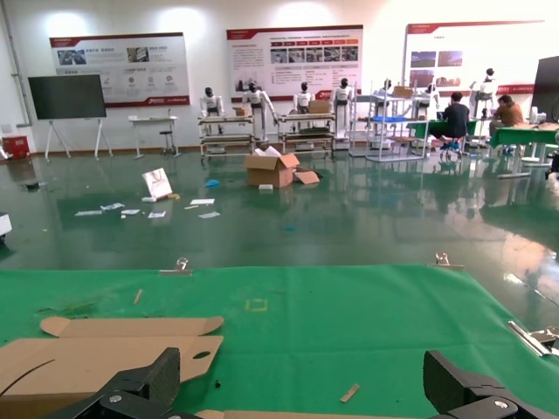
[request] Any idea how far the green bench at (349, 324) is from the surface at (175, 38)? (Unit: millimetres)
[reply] 6720 millimetres or so.
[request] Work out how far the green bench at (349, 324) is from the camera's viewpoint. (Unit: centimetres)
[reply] Around 56.6 centimetres.
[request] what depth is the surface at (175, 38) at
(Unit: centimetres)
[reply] About 607.8 centimetres from the camera.
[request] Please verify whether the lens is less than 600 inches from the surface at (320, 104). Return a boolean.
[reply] true
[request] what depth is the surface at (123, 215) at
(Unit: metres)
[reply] Depth: 3.666 metres.
